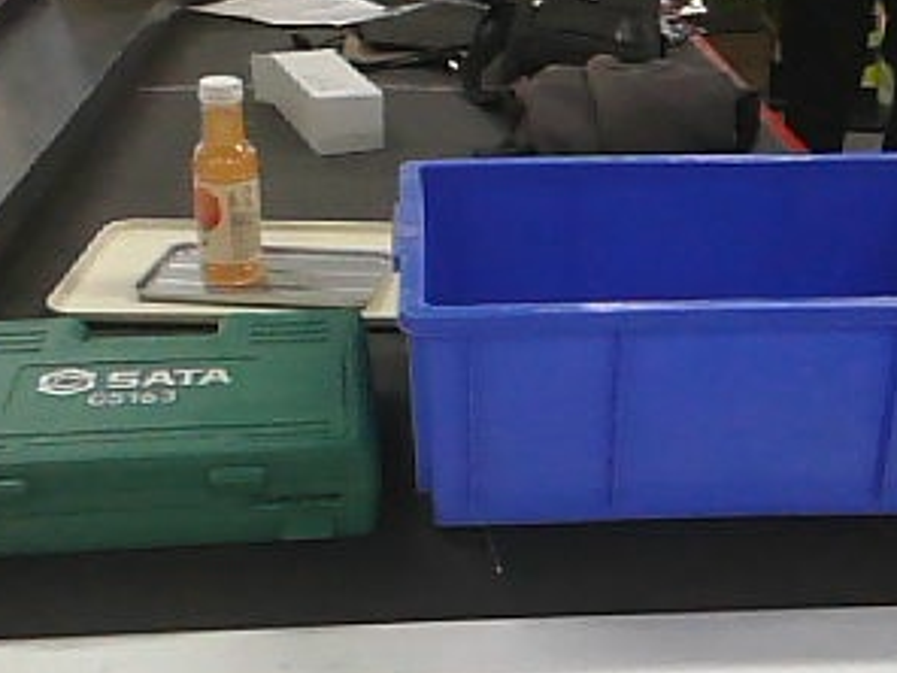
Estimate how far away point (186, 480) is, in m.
1.002
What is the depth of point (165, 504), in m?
1.002
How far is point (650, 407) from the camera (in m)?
1.007
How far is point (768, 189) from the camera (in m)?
1.274
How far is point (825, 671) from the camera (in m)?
0.980
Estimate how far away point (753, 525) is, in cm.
104.9
